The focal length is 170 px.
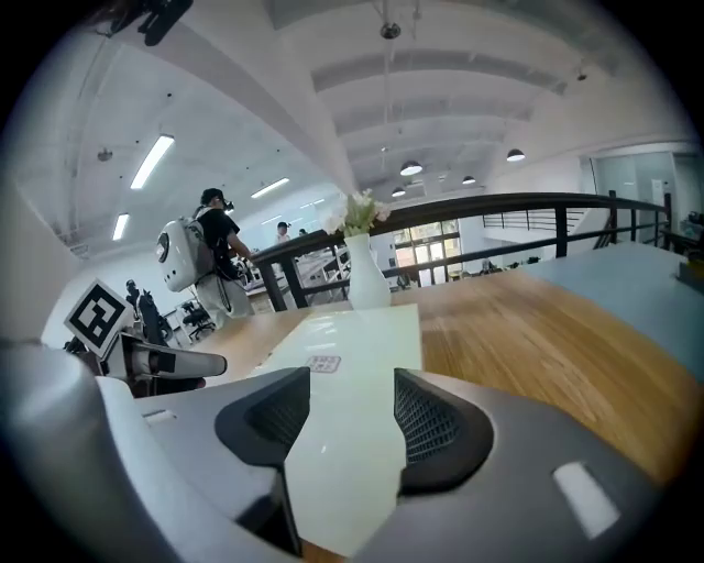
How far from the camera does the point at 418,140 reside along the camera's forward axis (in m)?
3.711

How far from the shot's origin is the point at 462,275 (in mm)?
6595

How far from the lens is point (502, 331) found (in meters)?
0.223

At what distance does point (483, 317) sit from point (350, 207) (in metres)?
0.341

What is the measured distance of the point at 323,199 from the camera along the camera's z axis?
4943 mm

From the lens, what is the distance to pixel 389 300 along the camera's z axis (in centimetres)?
39.9

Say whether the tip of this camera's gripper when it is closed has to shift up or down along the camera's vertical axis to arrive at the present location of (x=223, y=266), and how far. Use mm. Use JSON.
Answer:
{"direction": "up", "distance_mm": 187}

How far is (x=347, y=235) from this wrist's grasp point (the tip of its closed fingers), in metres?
0.303

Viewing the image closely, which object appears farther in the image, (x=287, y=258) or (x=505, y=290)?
(x=287, y=258)

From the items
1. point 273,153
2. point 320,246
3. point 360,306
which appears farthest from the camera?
point 273,153

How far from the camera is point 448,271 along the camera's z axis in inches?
273.78

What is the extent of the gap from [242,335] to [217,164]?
4.790m

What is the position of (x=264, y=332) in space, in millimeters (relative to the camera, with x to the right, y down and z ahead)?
(-282, 146, 490)

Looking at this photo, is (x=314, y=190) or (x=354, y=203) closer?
(x=354, y=203)

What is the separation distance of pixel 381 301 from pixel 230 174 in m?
5.509

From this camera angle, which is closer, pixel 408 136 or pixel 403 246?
pixel 408 136

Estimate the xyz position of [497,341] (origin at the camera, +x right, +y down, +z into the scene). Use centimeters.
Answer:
(22.9, 8.6, 21.0)

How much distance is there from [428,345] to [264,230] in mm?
6465

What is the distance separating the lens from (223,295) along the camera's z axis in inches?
36.31

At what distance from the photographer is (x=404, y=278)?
23.984 feet

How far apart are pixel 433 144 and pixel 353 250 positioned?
607.1 centimetres

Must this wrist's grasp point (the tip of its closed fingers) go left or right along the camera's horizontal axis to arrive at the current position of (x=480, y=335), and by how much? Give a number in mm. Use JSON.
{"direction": "right", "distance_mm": 220}

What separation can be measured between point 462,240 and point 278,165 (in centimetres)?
733.8

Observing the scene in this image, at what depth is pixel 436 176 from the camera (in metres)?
4.959

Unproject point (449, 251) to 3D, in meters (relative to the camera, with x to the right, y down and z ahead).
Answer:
(4.277, -1.583, 6.768)

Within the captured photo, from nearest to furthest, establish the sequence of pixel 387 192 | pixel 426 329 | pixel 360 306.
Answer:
1. pixel 426 329
2. pixel 360 306
3. pixel 387 192

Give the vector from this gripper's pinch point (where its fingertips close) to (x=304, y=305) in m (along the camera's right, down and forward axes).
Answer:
(-0.227, 0.035, 0.674)
